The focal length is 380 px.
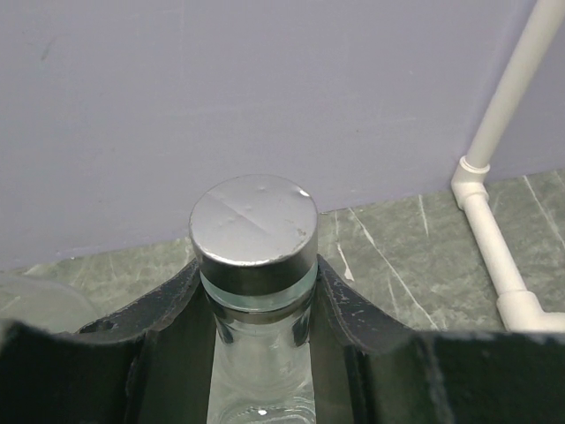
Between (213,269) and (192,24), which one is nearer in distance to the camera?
(213,269)

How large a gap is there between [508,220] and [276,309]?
43.1 centimetres

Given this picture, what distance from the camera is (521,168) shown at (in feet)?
1.59

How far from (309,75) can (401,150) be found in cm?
14.6

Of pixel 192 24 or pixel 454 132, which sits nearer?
pixel 192 24

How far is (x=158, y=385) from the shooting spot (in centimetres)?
6.6

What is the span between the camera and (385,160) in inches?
16.79

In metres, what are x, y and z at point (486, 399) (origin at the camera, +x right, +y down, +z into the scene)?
(0.017, 0.015, 0.031)

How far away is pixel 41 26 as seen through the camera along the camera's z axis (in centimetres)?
26.8

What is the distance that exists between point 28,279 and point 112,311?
0.11 meters

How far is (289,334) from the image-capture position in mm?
119

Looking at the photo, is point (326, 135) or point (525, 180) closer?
point (326, 135)

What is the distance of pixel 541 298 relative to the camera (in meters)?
0.37

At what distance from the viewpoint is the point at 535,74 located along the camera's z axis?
35.1 cm

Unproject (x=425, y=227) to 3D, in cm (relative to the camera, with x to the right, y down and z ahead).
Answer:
(16.4, 1.8, 43.7)

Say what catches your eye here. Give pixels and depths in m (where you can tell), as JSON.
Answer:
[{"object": "grey marbled table", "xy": [403, 256], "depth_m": 0.409}, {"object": "clear glass bottle", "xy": [258, 362]}, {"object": "white plastic pipe", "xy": [492, 221], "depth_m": 0.405}]

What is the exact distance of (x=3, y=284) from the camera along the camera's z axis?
0.39 metres
